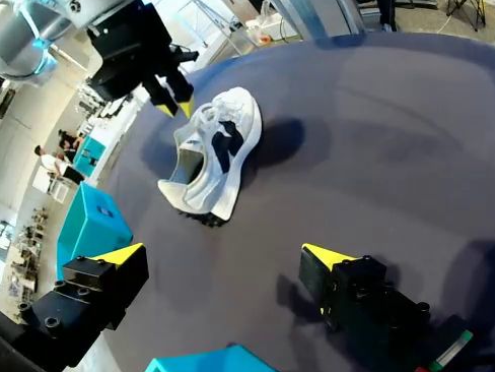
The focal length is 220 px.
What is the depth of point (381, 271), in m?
0.06
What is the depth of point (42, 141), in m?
4.61
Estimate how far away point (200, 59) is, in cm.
290.2
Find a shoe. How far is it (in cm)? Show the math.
Location: (222, 131)
Edges: (175, 137), (243, 163)
Span in the image = √((243 - 175)² + (163 - 137)²) = 73 px
Physical span ≈ 12.9 cm
Depth = focal length × physical span / span in the image = 220 × 12.9 / 73 = 38.9 cm
